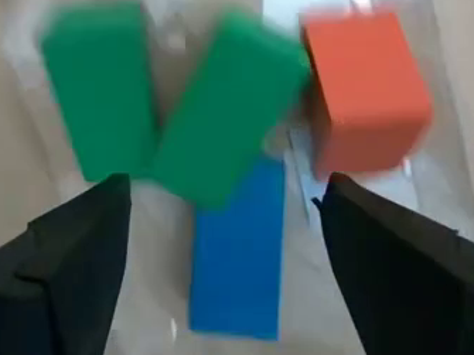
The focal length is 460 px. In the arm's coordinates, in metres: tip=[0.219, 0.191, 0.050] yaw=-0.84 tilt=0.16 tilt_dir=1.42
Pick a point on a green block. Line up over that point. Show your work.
Green block: pixel (249, 79)
Where the gripper would land: (235, 148)
Error right in the picture: about 0.003 m
Error up in the picture: about 0.021 m
Picture right, in the arm's axes = (cos(yaw), sin(yaw)) = (cos(-0.84), sin(-0.84)) = (0.667, -0.745)
Picture up, in the arm's axes = (-sin(yaw), cos(yaw)) = (0.745, 0.667)
Move = error right * picture right + error up * picture up = 0.003 * (0.667, -0.745) + 0.021 * (0.745, 0.667) = (0.018, 0.012) m
Goal = tip + move = (0.219, 0.191) + (0.018, 0.012) = (0.237, 0.203) m
Distance to move = sqrt(0.018^2 + 0.012^2) = 0.022 m
Lined up to begin with (within 0.02 m)? 0.022 >= 0.02, so no
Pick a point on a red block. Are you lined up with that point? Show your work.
Red block: pixel (372, 111)
Where the gripper would land: (235, 148)
Error right in the picture: about 0.037 m
Error up in the picture: about 0.014 m
Picture right, in the arm's axes = (cos(yaw), sin(yaw)) = (cos(-0.84), sin(-0.84)) = (0.667, -0.745)
Picture up, in the arm's axes = (-sin(yaw), cos(yaw)) = (0.745, 0.667)
Move = error right * picture right + error up * picture up = 0.037 * (0.667, -0.745) + 0.014 * (0.745, 0.667) = (0.035, -0.018) m
Goal = tip + move = (0.219, 0.191) + (0.035, -0.018) = (0.254, 0.173) m
Distance to move = sqrt(0.035^2 + (-0.018)^2) = 0.039 m
Lined up (within 0.02 m)? 0.039 >= 0.02, so no
